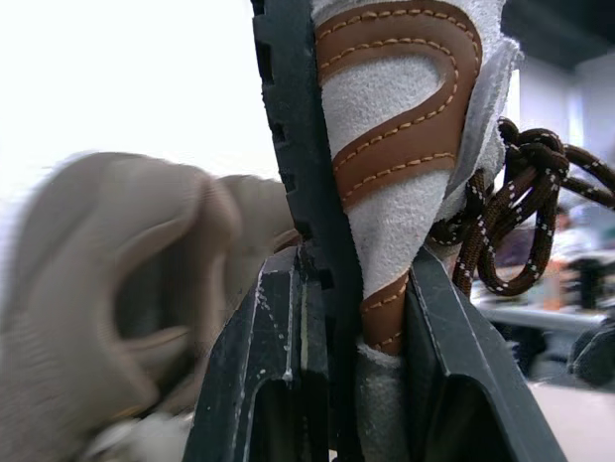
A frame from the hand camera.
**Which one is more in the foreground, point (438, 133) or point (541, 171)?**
point (438, 133)

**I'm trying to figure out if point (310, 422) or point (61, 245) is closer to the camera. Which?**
point (310, 422)

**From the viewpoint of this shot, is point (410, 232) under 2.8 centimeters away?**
no

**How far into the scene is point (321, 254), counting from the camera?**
7.0 centimeters

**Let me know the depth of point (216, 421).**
5.4 centimeters

